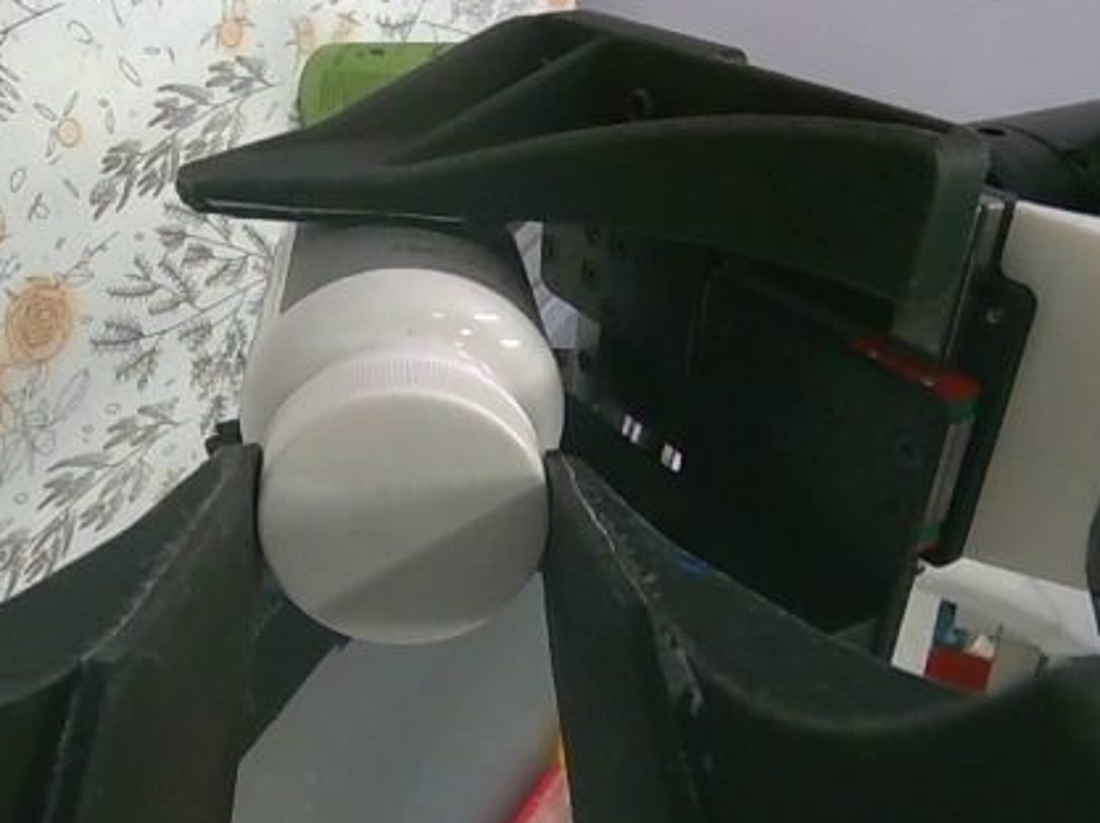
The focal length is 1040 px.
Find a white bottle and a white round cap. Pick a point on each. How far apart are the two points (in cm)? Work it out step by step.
White bottle: pixel (399, 404), depth ≈ 13.1 cm
White round cap: pixel (399, 499), depth ≈ 13.4 cm
Difference in the image plane ≈ 1.3 cm
Depth difference = 13.4 - 13.1 = 0.3 cm
Total distance = sqrt(difference in the image plane^2 + depth difference^2) = sqrt(1.3^2 + 0.3^2) = 1.3 cm
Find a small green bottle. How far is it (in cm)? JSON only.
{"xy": [341, 75], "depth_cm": 43.5}
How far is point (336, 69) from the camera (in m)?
0.437
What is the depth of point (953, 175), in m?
0.126
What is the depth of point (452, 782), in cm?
68.8
